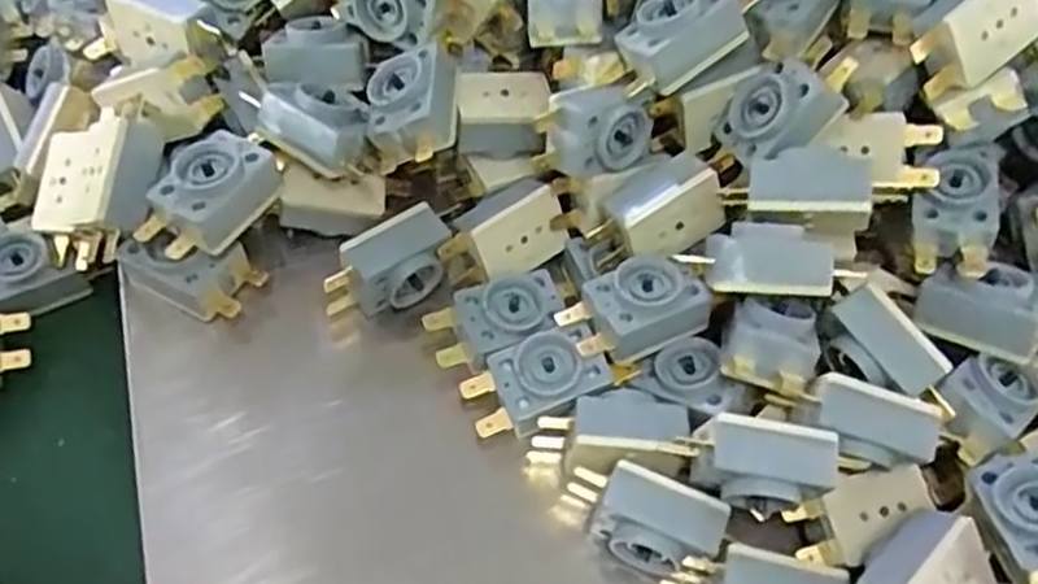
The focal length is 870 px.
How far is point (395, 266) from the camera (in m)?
0.30
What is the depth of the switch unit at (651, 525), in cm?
26.9
